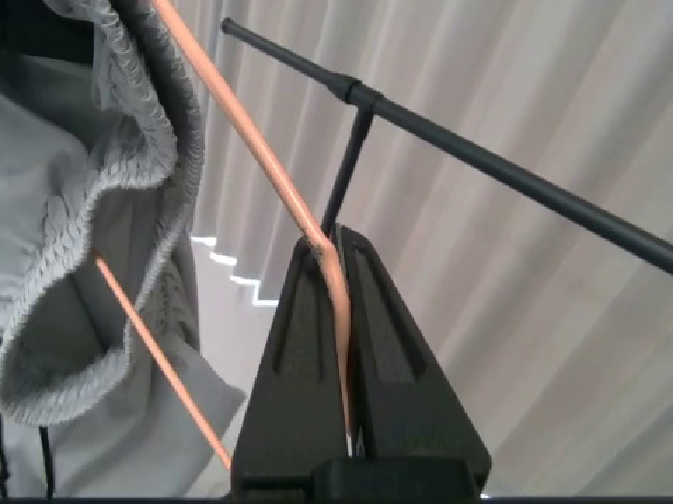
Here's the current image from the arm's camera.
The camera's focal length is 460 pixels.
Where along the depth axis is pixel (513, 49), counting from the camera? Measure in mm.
About 1121 millimetres.
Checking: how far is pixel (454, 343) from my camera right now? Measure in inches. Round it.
About 55 inches.
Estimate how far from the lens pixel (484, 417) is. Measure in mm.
About 1387 millimetres.
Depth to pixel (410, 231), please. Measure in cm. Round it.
About 143 centimetres.
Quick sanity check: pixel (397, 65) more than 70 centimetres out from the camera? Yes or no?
Yes.
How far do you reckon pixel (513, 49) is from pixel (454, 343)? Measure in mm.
About 815 millimetres.
